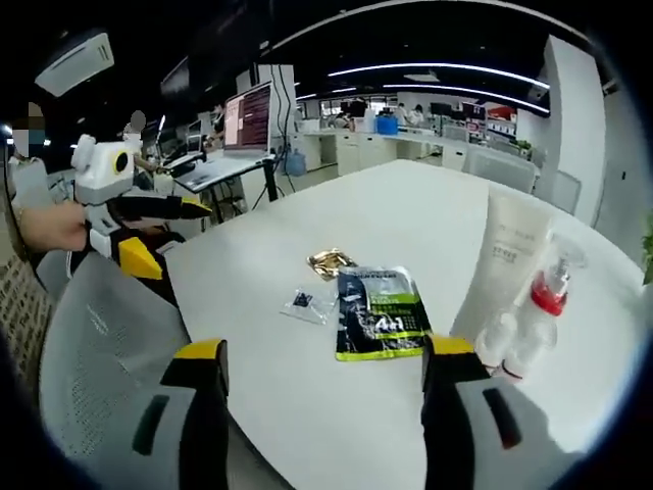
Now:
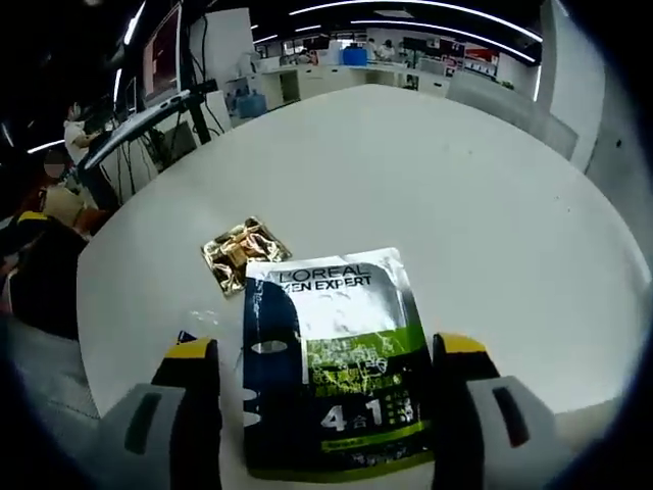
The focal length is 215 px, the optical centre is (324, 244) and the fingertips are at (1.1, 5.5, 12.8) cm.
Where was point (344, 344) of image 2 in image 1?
[385, 297]
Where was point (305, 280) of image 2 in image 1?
[366, 274]
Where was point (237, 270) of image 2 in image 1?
[330, 269]
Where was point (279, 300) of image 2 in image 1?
[355, 281]
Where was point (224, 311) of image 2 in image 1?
[324, 286]
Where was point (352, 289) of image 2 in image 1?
[388, 278]
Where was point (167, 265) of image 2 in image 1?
[279, 266]
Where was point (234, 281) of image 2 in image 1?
[329, 274]
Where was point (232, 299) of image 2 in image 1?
[328, 281]
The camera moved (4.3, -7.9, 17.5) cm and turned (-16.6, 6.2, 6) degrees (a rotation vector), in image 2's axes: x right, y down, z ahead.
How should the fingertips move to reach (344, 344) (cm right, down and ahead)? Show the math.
In image 1: (385, 297)
Lens distortion: small
With the camera's turn undone = (385, 297) rotated by (16.6, -6.2, -6) degrees = (361, 228)
Disparity in y = 228 - 344 = -116 px
Pixels from centre = 228 - 244 = -16 px
Depth = (focal length * move down - pixels from centre * move ahead) / disparity = (215 * (-7.9) - (-16) * 17.5) / (-116) = (-1698.5 - (-280)) / (-116) = -1418.5 / (-116) = 12.2 cm
Right of the camera ~ 1.2 cm
Down from the camera ~ 6.1 cm
From the fingertips = (right, down, depth) - fingertips = (1.2, 6.1, 12.2) - (1.1, 5.5, 12.8) = (0.1, 0.6, -0.6) cm
Between the fingers? yes
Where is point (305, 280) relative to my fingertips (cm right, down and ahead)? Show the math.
In image 1: (366, 274)
Lens distortion: small
With the camera's turn undone = (366, 274) rotated by (16.6, -6.2, -6) degrees = (342, 208)
Disparity in y = 208 - 280 = -72 px
Pixels from centre = 208 - 244 = -36 px
Depth = (focal length * move down - pixels from centre * move ahead) / disparity = (215 * (-7.9) - (-36) * 17.5) / (-72) = (-1698.5 - (-630)) / (-72) = -1068.5 / (-72) = 14.8 cm
Right of the camera = (x - centre x) * depth / focal length = (305 - 324) * 14.8 / 215 = -1.3 cm
Down from the camera = (y - centre y) * depth / focal length = (280 - 244) * 14.8 / 215 = 2.5 cm
From the fingertips = (right, down, depth) - fingertips = (-1.3, 2.5, 14.8) - (1.1, 5.5, 12.8) = (-2.4, -3.0, 2.0) cm
Between the fingers? no
